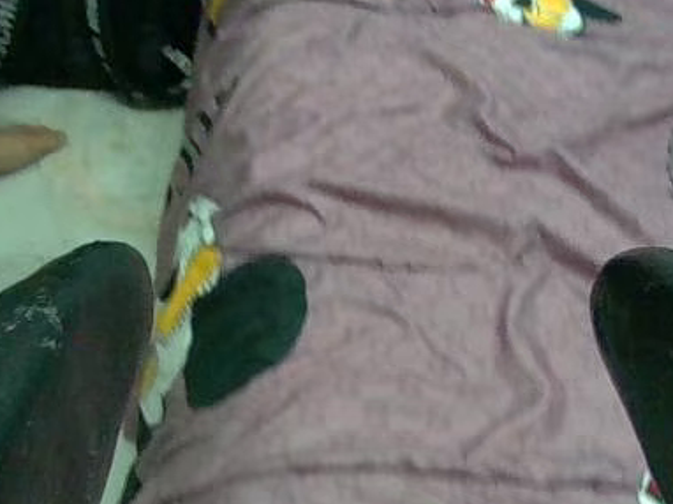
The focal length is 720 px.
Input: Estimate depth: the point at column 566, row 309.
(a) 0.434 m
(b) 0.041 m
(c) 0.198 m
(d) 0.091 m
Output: (a) 0.434 m
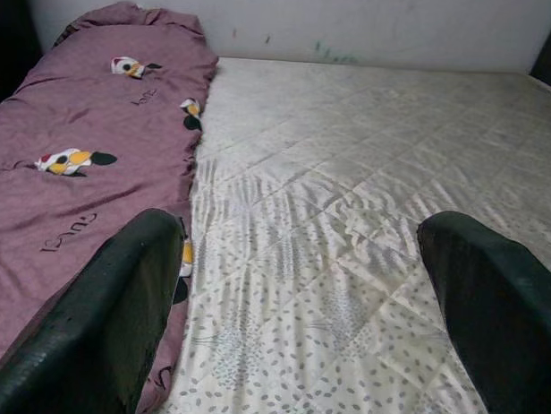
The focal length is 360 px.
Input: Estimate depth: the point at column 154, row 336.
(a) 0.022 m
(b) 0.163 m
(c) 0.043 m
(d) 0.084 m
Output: (d) 0.084 m
